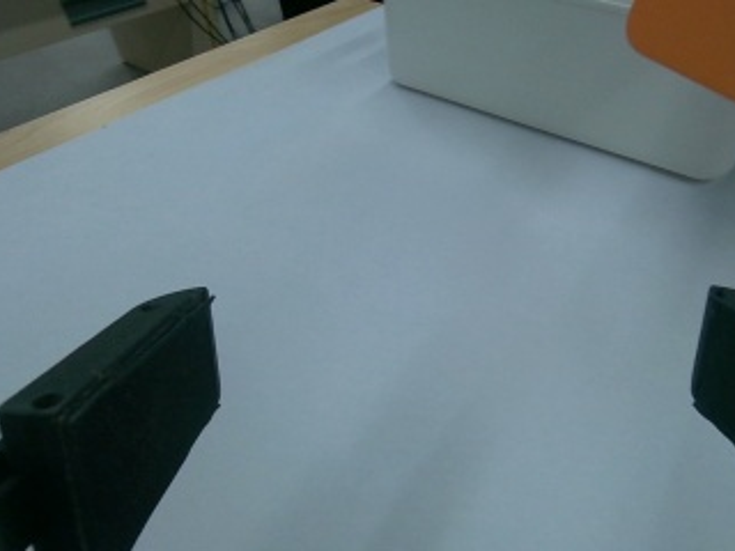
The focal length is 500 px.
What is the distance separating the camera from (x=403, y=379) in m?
0.217

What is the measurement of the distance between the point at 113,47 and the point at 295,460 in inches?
89.76

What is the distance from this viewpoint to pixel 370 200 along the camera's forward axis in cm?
30.7

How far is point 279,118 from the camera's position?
382 mm

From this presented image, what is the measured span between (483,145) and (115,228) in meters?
0.241

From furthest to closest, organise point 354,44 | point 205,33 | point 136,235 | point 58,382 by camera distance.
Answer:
point 205,33 → point 354,44 → point 136,235 → point 58,382

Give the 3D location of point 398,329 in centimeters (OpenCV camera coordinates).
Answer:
(1.5, 2.6, 23.7)

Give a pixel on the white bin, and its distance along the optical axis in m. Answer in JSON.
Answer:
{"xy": [559, 79], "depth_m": 0.320}

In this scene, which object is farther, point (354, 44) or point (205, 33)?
point (205, 33)

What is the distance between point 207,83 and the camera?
1.397 ft

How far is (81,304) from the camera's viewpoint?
0.257 m

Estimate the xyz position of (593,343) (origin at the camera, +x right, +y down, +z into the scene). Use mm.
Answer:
(106, 32, 226)

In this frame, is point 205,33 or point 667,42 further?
point 205,33

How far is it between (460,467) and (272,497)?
0.071 metres

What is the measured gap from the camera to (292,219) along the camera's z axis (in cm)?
29.7

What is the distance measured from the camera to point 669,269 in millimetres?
256

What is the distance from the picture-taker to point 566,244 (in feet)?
0.895

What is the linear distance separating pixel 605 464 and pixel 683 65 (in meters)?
0.167
